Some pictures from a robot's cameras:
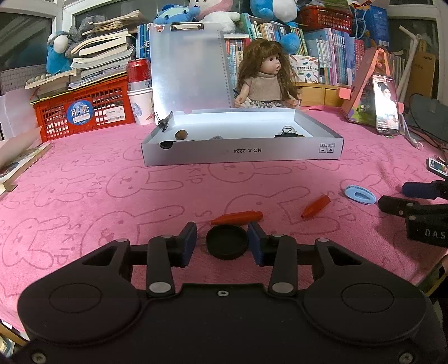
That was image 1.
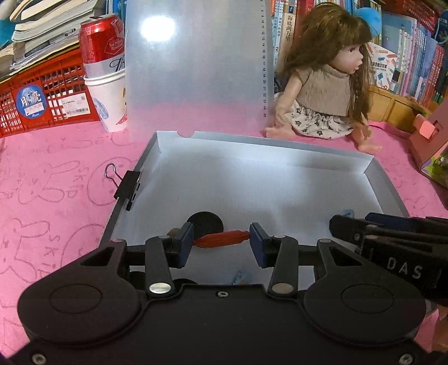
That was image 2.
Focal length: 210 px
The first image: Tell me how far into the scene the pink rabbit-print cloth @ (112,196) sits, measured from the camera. Somewhere near 22.6 cm.
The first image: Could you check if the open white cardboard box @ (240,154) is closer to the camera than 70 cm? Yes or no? yes
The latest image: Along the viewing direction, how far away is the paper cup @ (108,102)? The paper cup @ (108,102) sits about 25.9 cm away.
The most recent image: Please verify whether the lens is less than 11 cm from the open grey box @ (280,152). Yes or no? no
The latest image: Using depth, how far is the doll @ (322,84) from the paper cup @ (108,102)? About 32.6 cm, straight-line.
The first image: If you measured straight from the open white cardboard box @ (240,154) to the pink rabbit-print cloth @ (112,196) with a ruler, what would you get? About 17.7 cm apart.
